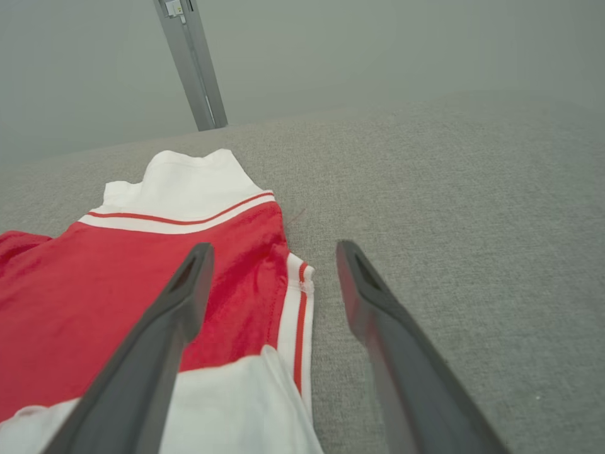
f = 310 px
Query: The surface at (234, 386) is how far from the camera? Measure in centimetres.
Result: Roughly 12.9 cm.
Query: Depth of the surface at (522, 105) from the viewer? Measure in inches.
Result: 13.6 in.
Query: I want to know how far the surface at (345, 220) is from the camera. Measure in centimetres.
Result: It's 22.2 cm away.
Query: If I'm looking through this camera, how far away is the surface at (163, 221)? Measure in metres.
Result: 0.221 m, roughly.
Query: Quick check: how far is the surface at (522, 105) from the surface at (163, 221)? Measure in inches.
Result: About 14.8 in apart.
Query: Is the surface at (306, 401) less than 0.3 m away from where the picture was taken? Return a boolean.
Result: true
